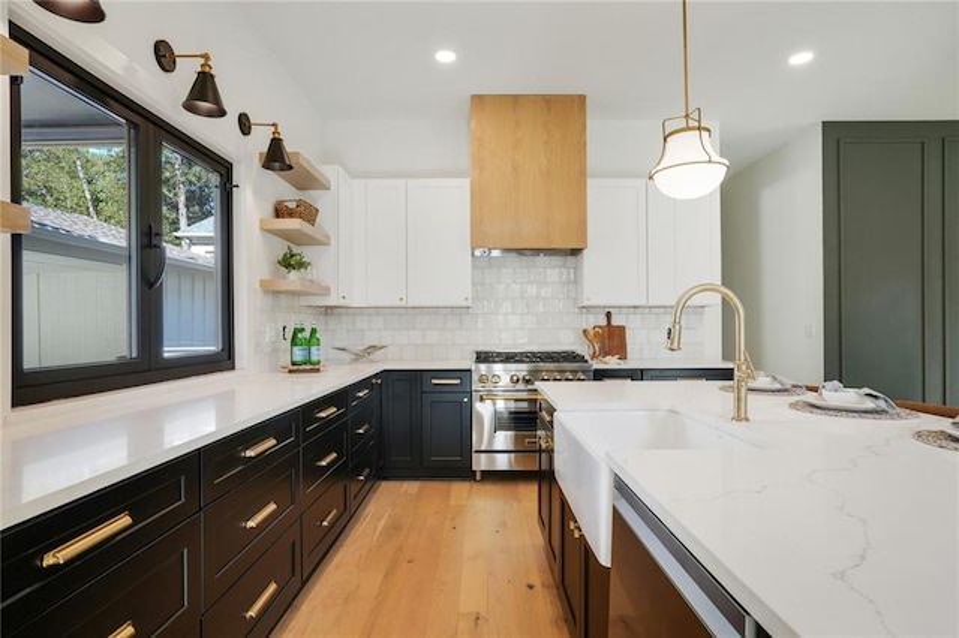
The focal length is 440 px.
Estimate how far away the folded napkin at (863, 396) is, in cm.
136.7
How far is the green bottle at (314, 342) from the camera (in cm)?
287.9
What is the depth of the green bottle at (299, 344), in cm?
283.6
